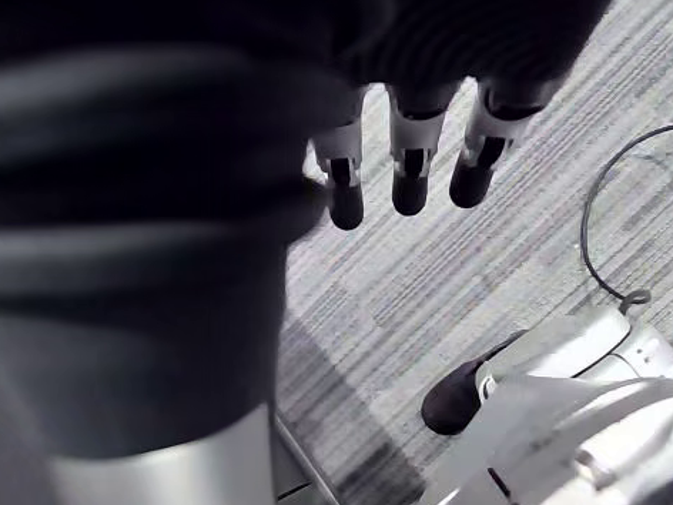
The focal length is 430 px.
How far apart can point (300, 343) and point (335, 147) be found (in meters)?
0.525

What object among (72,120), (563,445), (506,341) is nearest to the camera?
(72,120)

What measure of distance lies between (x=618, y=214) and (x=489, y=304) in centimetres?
19.9

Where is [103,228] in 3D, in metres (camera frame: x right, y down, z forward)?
(-0.026, -0.002, 0.049)

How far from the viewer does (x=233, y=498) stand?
6.1 cm

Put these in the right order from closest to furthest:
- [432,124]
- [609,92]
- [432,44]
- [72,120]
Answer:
[72,120]
[432,44]
[432,124]
[609,92]

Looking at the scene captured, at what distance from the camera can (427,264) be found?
0.612m

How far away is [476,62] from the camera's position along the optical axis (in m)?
0.083

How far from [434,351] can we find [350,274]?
0.167 meters

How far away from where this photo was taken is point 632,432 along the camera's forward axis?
9.2 centimetres

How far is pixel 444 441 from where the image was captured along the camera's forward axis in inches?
21.32

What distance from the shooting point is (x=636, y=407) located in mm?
97

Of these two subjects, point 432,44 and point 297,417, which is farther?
point 297,417

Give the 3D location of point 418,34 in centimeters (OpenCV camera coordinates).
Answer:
(1.3, -3.4, 7.1)

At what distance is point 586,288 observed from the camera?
542mm

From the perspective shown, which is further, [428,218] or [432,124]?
[428,218]

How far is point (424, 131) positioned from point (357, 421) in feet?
1.669

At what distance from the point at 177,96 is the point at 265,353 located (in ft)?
0.122

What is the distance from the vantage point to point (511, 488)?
0.096 metres

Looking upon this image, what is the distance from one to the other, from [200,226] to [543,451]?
9.8 centimetres

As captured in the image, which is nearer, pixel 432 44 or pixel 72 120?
pixel 72 120

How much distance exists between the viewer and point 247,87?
4.9 centimetres

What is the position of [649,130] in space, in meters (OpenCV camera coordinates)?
(0.409, -0.159, 0.567)
